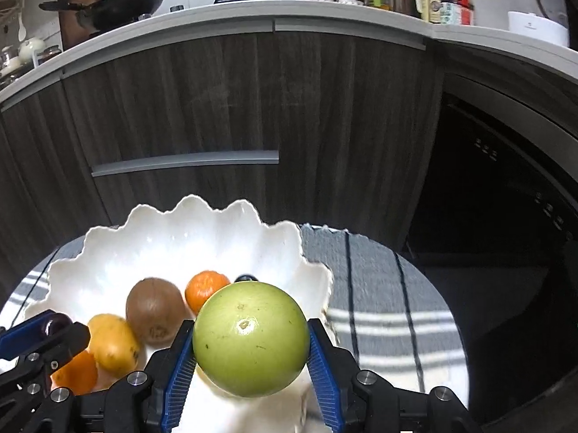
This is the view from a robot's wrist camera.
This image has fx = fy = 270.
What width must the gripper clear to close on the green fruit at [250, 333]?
4.3 centimetres.

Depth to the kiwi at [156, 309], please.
21.4 centimetres.

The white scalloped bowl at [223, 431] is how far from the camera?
17.5 centimetres.

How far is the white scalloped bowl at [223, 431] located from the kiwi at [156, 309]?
11.2 centimetres.

